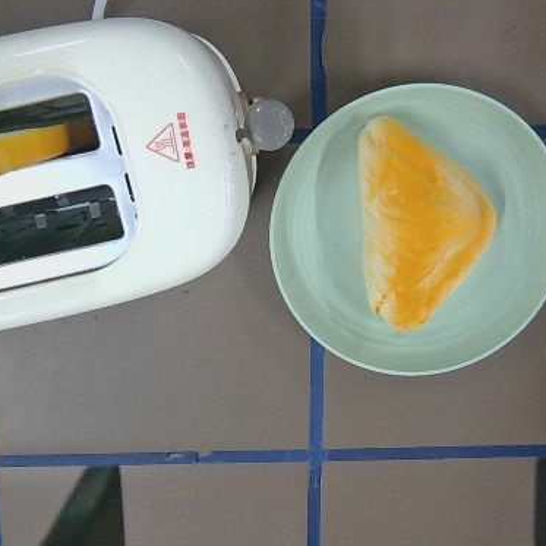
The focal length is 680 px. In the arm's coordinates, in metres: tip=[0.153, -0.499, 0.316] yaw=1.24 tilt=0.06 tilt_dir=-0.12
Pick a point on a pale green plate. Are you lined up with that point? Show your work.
Pale green plate: at (318, 211)
Where the gripper would land: (287, 251)
Offset right in the image ≈ 0.022 m
Offset up in the image ≈ 0.025 m
Image right, in the arm's axes = (cos(yaw), sin(yaw)) = (cos(1.24), sin(1.24)) = (0.325, 0.946)
Image up, in the arm's axes = (-sin(yaw), cos(yaw)) = (-0.946, 0.325)
Move = offset right × image right + offset up × image up = 0.022 × (0.325, 0.946) + 0.025 × (-0.946, 0.325) = (-0.017, 0.029) m
Goal = tip + move = (0.153, -0.499) + (-0.017, 0.029) = (0.136, -0.470) m
Distance to move = √((-0.017)² + 0.029²) = 0.034 m
Lined up (within 0.02 m)? 0.034 ≥ 0.02, so no
